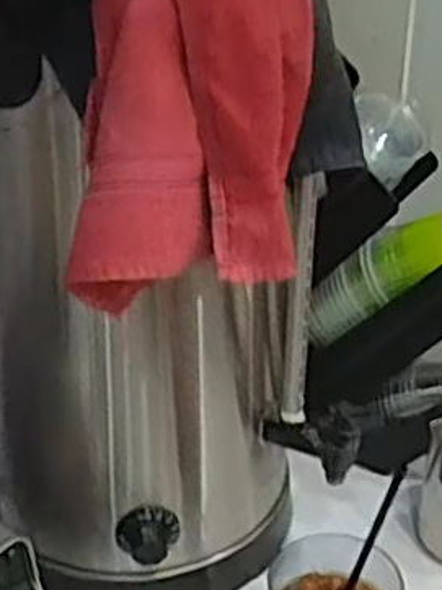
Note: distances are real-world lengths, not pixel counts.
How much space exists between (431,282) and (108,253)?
1.215 ft

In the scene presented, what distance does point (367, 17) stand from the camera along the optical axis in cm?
83.6

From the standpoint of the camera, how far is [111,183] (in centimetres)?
53.1

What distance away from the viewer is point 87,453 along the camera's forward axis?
74.4 centimetres

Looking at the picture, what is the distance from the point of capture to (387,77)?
851mm

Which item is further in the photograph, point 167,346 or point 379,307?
point 379,307

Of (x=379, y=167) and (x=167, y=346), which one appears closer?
(x=167, y=346)

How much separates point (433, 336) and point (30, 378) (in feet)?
1.118

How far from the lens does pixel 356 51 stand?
853 millimetres

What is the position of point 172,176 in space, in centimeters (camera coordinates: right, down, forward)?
(-2.7, -6.7, 53.3)

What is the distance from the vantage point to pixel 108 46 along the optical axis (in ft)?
1.737

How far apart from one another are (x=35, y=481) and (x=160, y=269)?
0.303 m

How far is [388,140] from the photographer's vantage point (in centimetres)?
81.7

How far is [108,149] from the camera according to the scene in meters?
0.535

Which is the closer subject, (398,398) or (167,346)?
(167,346)

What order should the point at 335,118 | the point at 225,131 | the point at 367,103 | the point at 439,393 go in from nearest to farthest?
the point at 225,131 < the point at 335,118 < the point at 367,103 < the point at 439,393

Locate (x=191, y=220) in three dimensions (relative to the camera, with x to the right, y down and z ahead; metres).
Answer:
(-0.017, -0.043, 0.544)

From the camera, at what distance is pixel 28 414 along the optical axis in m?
0.734

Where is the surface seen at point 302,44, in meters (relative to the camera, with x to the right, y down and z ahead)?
(0.050, -0.153, 0.572)

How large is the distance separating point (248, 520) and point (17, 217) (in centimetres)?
34.1

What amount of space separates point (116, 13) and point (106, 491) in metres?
0.390

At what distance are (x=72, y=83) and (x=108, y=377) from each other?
0.823ft

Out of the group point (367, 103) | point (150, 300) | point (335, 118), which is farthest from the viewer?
point (367, 103)
